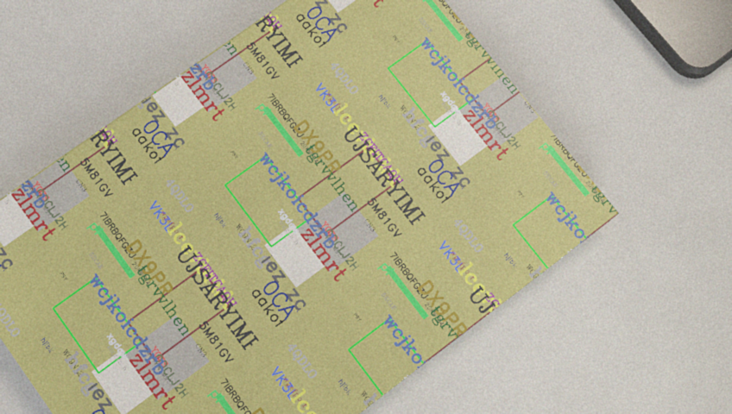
How far does point [501, 181] lie from the point of view of this shot (centimetres)? Leave out the unit. Answer: 37.3
How far from the camera would you say point [350, 332] is (centimetres)? Leave out the unit. Answer: 36.1
Find the depth of point [430, 151]. Answer in centimetres. Leave out the unit. Answer: 37.4
distance from point [434, 323] to point [350, 332] (centimetres)? Leave out the unit. Answer: 2.8
Along the viewing direction, how far away is point [255, 337] (centimetres)? Leave out the unit. Answer: 36.0
Work out how far point [430, 151] is from point [450, 105]. Answer in centimetres. Leave out the unit. Answer: 1.8
What's the spatial distance between point [255, 337] and point [484, 103] (centimetres)? Leave out the unit. Answer: 11.3
Estimate the distance from the camera to point [434, 323]. Answer in centimetres. Leave out the unit. Answer: 36.2
